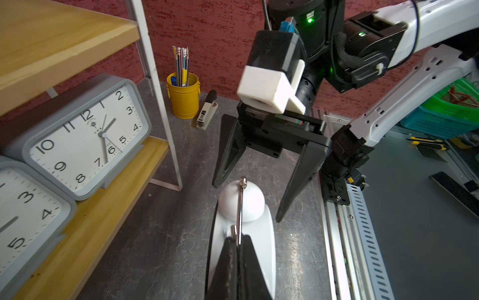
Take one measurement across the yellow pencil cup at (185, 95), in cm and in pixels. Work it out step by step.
Real size: about 9.4 cm
Opposite edges: (168, 95), (198, 95)
Size in the image = 198 - 168 = 30 px
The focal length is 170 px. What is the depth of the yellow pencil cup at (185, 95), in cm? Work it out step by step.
Distance from the camera = focal length * real size / size in the image = 170 * 9.4 / 30 = 53.3 cm
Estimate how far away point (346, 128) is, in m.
0.429
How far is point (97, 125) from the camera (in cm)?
22.1
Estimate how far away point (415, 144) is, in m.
0.660
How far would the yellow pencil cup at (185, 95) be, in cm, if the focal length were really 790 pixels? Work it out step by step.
Distance from the camera = focal length * real size / size in the image = 790 * 9.4 / 30 = 247.5 cm
